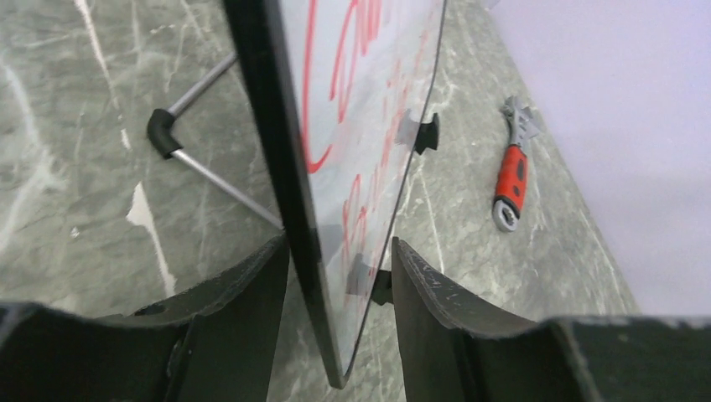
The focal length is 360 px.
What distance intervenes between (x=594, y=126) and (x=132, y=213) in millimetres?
657

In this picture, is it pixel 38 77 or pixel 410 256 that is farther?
pixel 38 77

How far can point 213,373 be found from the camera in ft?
0.255

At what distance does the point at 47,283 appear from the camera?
13.8 centimetres

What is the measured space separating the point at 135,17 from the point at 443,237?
0.261 m

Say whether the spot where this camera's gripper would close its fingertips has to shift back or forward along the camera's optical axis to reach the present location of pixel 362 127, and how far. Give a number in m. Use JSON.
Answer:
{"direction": "back", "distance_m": 0.046}

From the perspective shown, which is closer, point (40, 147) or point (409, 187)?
point (40, 147)

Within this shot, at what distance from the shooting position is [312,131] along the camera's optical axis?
65 millimetres

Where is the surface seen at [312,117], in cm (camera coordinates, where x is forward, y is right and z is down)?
(6.3, -0.7, -1.5)

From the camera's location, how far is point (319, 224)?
0.269 feet

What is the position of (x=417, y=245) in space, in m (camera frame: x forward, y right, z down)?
(0.279, 0.048, 0.033)

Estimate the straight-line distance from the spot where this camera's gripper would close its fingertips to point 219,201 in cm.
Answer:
8.2

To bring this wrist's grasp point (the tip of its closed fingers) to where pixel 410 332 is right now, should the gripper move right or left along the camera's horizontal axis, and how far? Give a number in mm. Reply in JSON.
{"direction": "right", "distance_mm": 23}

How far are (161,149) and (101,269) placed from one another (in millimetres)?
63

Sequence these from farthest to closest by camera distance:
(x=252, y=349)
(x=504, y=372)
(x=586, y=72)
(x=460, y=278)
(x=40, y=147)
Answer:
1. (x=586, y=72)
2. (x=460, y=278)
3. (x=40, y=147)
4. (x=252, y=349)
5. (x=504, y=372)

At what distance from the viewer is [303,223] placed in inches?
2.92

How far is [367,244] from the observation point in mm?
157

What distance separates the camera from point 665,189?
53.2 centimetres

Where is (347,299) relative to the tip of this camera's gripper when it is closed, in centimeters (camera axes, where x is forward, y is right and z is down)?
(-1.5, 0.3, 1.8)

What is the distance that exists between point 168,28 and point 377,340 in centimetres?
22.7

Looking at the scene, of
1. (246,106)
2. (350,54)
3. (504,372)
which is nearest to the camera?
(504,372)

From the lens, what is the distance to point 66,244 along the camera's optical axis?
5.76 inches

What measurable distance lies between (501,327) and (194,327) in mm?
56

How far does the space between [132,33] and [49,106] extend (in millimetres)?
65

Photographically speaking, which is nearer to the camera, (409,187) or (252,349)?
(252,349)

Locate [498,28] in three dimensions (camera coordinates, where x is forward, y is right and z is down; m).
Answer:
(0.661, 0.265, -0.321)

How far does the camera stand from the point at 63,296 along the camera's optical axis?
14.0 cm
